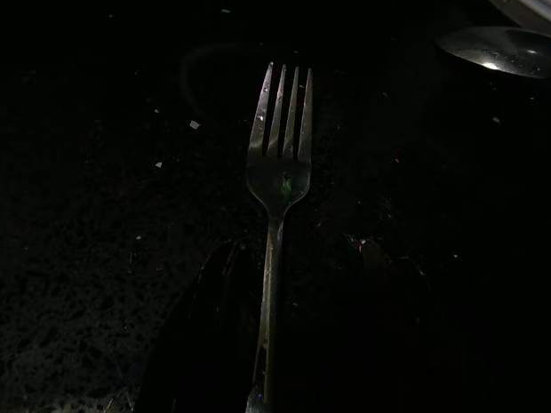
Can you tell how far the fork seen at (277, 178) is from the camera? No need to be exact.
15 cm
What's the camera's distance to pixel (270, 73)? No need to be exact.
17 cm
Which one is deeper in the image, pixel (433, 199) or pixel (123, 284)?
pixel (433, 199)
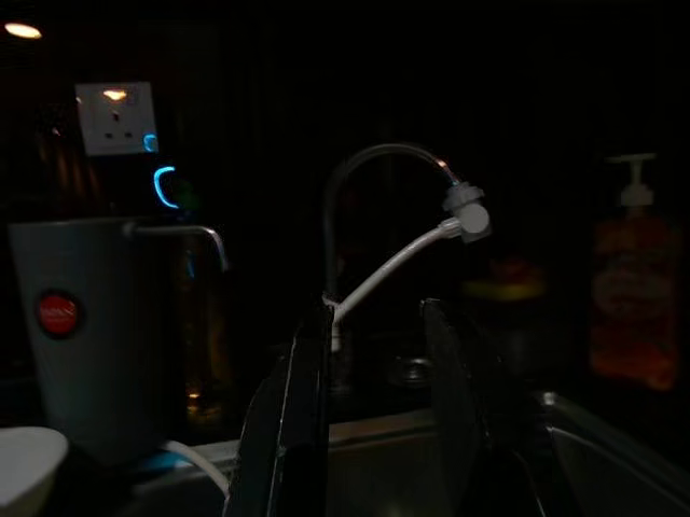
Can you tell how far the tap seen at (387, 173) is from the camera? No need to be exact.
59 cm
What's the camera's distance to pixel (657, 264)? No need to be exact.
50 cm
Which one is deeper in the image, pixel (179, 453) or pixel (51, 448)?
pixel (179, 453)
